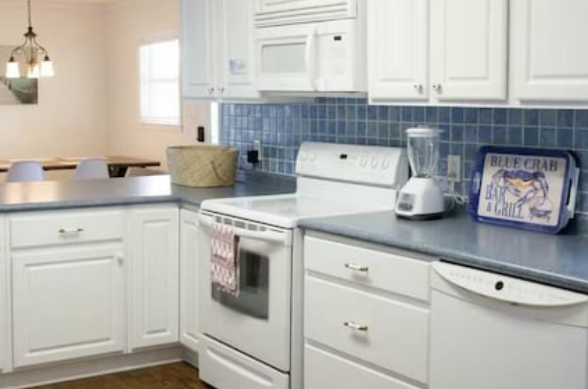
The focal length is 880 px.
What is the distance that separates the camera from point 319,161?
3993mm

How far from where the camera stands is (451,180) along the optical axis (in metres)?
3.54

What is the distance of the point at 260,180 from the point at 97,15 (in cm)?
521

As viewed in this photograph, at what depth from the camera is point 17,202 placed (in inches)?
146

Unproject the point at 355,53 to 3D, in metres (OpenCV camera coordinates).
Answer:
(0.24, -0.55, 3.47)

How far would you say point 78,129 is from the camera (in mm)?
9149

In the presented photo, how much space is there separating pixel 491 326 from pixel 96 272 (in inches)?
78.6

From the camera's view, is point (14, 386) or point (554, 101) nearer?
point (554, 101)

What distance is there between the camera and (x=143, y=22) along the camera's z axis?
8.37 meters

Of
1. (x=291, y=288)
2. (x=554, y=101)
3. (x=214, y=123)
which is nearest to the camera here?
(x=554, y=101)

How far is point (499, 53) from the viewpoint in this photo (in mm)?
2903

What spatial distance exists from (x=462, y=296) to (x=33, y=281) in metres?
1.98

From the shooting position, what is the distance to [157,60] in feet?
27.1

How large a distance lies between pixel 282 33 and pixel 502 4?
1.24 metres

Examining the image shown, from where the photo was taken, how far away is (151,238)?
4060 mm

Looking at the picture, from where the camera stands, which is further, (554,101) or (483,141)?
(483,141)

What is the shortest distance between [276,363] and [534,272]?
1286 mm

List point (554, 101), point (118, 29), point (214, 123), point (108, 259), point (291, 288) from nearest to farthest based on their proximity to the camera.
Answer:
point (554, 101)
point (291, 288)
point (108, 259)
point (214, 123)
point (118, 29)

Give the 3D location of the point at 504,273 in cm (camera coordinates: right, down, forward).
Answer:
(59, 22, 253)

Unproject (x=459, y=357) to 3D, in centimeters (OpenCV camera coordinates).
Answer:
(49, 49, 267)

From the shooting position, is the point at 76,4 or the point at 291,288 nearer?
the point at 291,288

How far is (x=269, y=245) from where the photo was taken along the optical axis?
3.38 m

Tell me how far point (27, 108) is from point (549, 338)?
737 centimetres
